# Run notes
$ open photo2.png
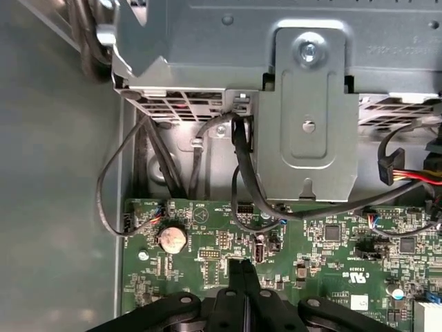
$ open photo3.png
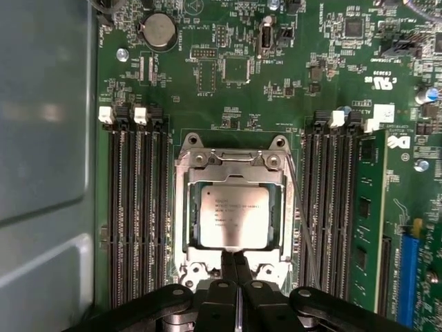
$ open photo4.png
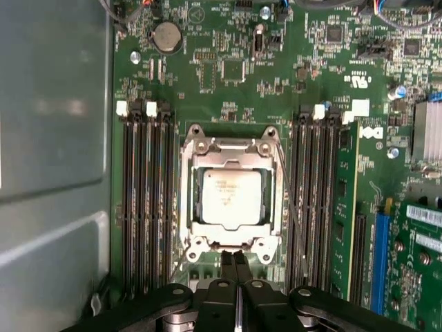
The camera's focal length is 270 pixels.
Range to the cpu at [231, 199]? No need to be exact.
approximately 8 inches

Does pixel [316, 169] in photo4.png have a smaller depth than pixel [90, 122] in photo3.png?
no

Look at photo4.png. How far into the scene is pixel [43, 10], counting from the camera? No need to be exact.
approximately 5 inches

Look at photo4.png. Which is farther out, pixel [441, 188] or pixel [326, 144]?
pixel [326, 144]

